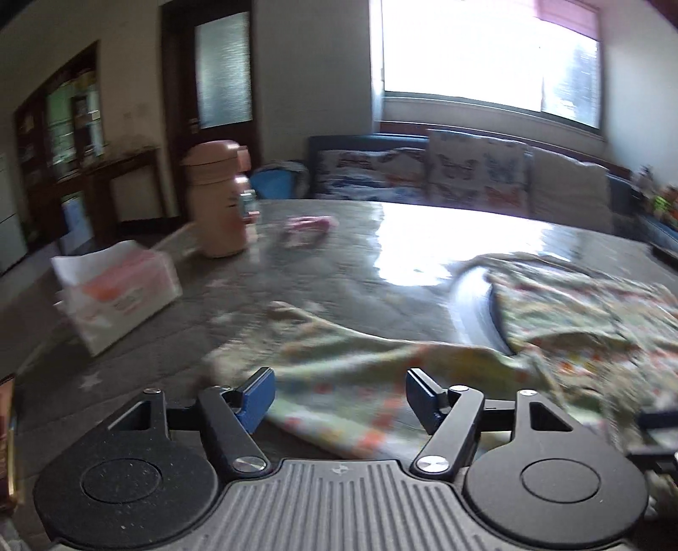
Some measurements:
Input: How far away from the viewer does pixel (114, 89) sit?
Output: 1.742 m
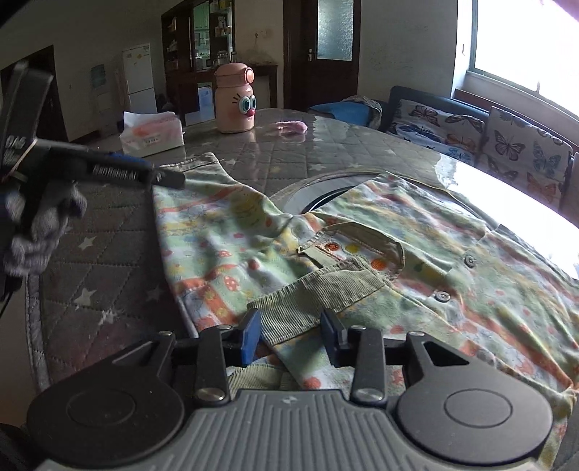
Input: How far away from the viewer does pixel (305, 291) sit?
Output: 0.185 m
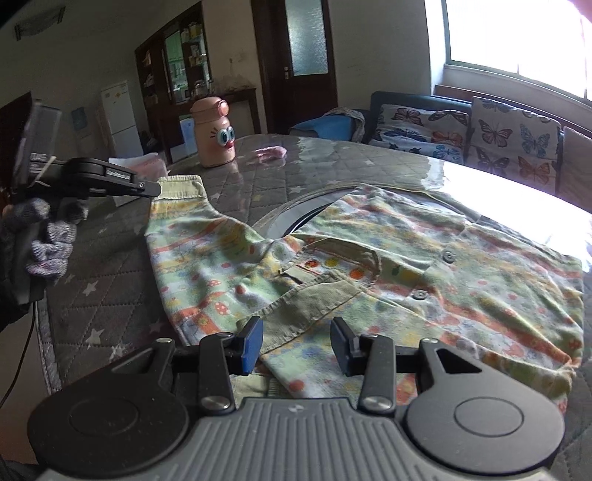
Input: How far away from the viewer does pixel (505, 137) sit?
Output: 1.130 m
